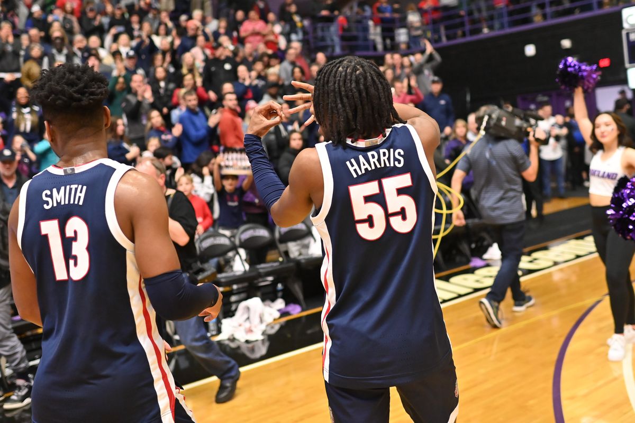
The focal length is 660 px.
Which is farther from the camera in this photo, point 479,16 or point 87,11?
point 479,16

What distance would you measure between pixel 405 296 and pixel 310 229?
5.54m

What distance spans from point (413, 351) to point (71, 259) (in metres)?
1.18

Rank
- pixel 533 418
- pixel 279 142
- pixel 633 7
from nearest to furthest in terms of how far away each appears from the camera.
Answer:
pixel 533 418 < pixel 633 7 < pixel 279 142

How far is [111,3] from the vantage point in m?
13.6

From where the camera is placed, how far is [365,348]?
2.28m

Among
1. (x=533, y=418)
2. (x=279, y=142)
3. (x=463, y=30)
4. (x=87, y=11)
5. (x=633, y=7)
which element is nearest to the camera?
(x=533, y=418)

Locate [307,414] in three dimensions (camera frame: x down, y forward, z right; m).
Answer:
(1.39, 4.52, -0.07)

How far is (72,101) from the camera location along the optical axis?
2.09 m

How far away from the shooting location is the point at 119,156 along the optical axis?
771cm

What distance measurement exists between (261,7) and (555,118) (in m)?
6.85

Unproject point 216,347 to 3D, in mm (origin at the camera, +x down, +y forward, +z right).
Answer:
(994, 4820, -738)

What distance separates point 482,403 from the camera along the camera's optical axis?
4.47 m

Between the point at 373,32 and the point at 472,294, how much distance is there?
11.6 m

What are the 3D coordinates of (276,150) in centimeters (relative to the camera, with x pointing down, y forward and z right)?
(-78, 848, -53)

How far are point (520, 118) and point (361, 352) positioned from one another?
177 inches

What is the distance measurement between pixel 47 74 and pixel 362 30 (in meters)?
16.4

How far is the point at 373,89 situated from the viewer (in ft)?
7.60

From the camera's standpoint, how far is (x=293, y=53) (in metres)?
12.1

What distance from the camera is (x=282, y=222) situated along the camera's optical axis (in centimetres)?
248

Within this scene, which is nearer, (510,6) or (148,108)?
(148,108)

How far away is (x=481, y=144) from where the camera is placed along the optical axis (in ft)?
20.6

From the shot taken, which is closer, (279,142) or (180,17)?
(279,142)
